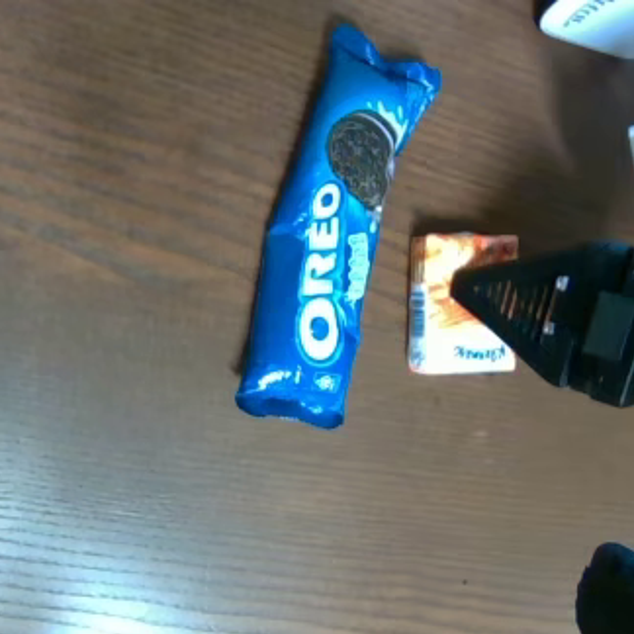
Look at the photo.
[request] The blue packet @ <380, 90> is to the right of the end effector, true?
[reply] yes
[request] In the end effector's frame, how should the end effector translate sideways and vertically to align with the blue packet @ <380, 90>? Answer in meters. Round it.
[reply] right: 0.05 m, up: 0.05 m
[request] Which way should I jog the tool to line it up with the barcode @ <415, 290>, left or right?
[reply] right
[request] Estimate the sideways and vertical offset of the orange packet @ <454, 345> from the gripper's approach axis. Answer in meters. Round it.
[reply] right: 0.10 m, down: 0.07 m
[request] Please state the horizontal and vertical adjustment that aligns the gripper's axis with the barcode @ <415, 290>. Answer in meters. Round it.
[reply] right: 0.08 m, down: 0.05 m
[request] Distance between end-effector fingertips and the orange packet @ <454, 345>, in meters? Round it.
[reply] 0.26 m
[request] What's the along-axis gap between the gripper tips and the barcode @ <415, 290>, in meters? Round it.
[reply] 0.25 m
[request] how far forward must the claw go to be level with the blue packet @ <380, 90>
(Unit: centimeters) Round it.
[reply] 27 cm
